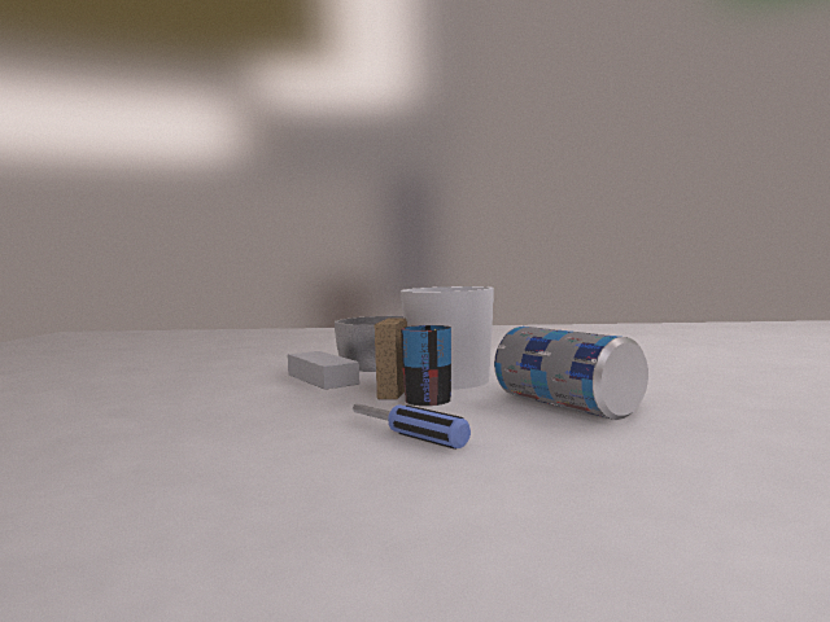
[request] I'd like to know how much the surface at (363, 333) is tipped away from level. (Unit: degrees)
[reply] 88
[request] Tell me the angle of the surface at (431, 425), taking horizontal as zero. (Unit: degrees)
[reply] 67
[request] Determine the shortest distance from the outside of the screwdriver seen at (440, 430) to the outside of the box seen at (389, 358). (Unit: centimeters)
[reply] 7
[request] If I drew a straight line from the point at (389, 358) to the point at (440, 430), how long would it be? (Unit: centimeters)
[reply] 16
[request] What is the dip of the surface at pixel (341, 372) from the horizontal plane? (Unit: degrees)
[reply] 90
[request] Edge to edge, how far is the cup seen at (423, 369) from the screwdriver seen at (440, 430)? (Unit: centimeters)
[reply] 6
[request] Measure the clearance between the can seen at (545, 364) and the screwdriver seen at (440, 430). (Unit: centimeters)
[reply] 10
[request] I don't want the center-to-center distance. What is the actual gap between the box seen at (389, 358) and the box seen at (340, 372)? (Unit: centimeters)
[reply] 4
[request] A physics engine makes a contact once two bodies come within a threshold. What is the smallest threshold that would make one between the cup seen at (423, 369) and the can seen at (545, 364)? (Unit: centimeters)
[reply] 4
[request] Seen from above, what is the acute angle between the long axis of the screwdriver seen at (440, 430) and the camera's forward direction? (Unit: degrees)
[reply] 44
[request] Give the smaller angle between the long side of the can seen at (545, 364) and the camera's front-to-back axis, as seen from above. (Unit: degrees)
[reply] 34
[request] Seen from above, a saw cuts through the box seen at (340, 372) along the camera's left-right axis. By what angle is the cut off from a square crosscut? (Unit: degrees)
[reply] 32
